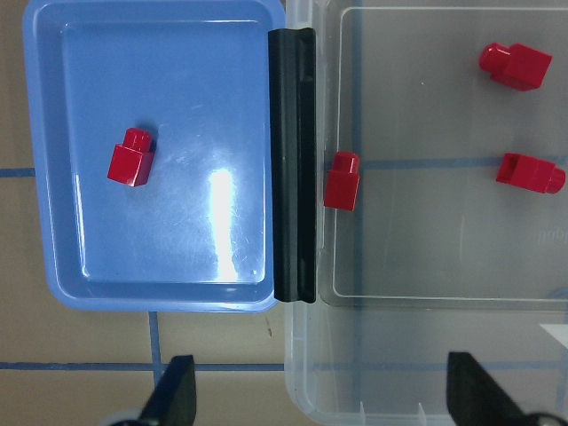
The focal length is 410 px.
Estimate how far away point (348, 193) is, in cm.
40.8
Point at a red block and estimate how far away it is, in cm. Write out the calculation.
Position in the image: (519, 66)
Opposite edges: (483, 52), (544, 76)
Apparent size = √((544 − 483)² + (76 − 52)²) = 66 px
Physical size ≈ 6.1 cm
Depth = focal length × physical size / apparent size = 410 × 6.1 / 66 = 37.9 cm
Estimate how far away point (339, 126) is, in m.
0.433
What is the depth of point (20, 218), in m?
0.468
